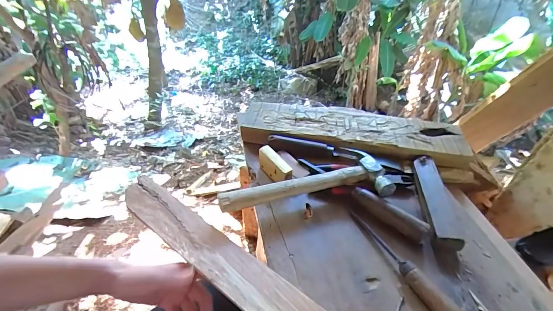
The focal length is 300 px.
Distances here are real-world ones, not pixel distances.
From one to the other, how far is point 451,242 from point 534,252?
25.6cm

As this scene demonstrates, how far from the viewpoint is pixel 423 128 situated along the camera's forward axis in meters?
0.62

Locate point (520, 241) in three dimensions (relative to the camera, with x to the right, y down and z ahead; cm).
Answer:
(46.5, 16.5, 56.3)

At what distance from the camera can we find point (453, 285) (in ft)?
1.33

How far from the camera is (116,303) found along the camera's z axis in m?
1.09

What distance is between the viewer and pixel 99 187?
1.91 m

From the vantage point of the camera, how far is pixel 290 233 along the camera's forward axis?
46.4cm

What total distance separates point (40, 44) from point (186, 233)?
231.2 cm

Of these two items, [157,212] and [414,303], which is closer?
[414,303]

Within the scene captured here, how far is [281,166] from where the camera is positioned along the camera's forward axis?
1.685 ft

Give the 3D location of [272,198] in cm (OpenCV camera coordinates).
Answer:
(-0.7, 6.9, 47.0)

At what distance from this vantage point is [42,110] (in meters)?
2.05

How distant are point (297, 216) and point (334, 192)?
0.271 feet

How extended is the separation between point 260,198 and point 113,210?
1513mm

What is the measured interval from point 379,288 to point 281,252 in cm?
14.3

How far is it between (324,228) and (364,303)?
12.4cm

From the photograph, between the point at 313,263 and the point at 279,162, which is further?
the point at 279,162

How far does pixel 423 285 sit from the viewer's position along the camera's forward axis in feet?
1.25

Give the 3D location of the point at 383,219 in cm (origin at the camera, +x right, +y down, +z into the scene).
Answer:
(16.9, 10.2, 46.9)

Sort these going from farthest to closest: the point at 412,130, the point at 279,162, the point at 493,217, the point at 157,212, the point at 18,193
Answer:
the point at 18,193, the point at 493,217, the point at 412,130, the point at 279,162, the point at 157,212

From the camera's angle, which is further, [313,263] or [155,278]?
[313,263]

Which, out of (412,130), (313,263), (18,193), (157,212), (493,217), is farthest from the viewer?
(18,193)

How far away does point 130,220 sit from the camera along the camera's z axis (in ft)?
4.94
